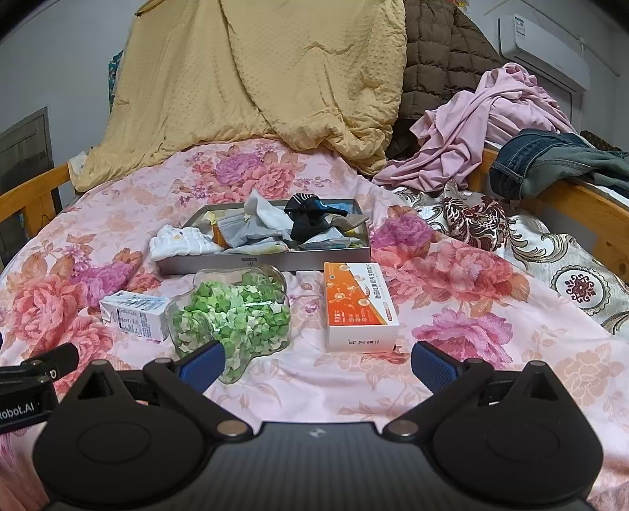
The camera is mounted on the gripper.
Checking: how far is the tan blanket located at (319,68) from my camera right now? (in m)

Around 0.903 m.

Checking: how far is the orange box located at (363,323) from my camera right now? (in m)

Around 0.304 m.

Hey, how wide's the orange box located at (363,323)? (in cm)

About 7.7 cm.

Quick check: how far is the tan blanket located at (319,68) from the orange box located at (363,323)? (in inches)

About 40.2 in apart.

